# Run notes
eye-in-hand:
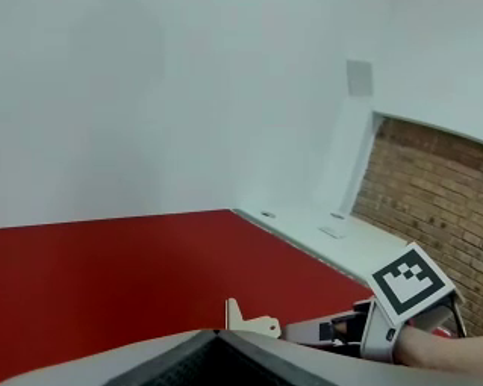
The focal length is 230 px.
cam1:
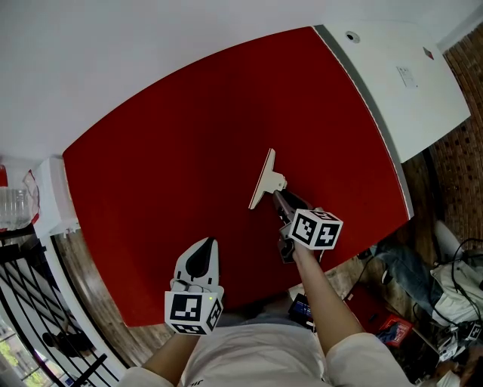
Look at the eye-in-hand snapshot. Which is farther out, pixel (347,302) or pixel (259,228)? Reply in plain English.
It's pixel (259,228).

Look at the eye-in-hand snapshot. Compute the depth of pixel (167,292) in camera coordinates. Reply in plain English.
14.1 inches.

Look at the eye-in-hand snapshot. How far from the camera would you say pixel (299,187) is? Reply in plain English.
Looks like 49.3 inches.

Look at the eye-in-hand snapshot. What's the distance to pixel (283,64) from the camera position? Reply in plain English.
Close to 33.9 inches.

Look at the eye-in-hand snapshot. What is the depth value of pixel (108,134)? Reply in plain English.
I'd estimate 19.2 inches.

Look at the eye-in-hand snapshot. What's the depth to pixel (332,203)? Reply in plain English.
It's roughly 57.8 inches from the lens.

